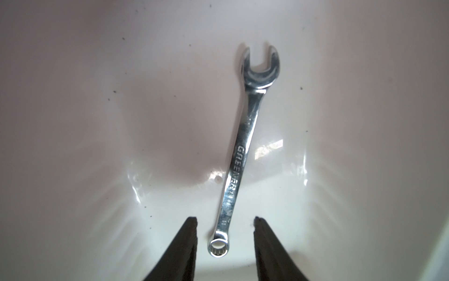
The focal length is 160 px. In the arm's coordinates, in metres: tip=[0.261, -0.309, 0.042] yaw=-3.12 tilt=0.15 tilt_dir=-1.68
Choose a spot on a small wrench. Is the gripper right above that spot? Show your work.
Small wrench: at (258, 81)
Where the gripper would land: (223, 197)
Gap right in the image ≈ 0.020 m
Gap up in the image ≈ 0.079 m
Image right, in the arm's axes = (cos(yaw), sin(yaw)) = (cos(-3.12), sin(-3.12)) = (-1.000, -0.022)
Image up, in the arm's axes = (-sin(yaw), cos(yaw)) = (0.022, -1.000)
Move = gap right * image right + gap up * image up = 0.020 * (-1.000, -0.022) + 0.079 * (0.022, -1.000) = (-0.018, -0.079) m
Target = tip + move = (0.261, -0.309) + (-0.018, -0.079) = (0.243, -0.388) m
Length of the move = sqrt((-0.018)^2 + (-0.079)^2) = 0.081 m
Lined up (within 0.02 m)? 0.081 >= 0.02, so no
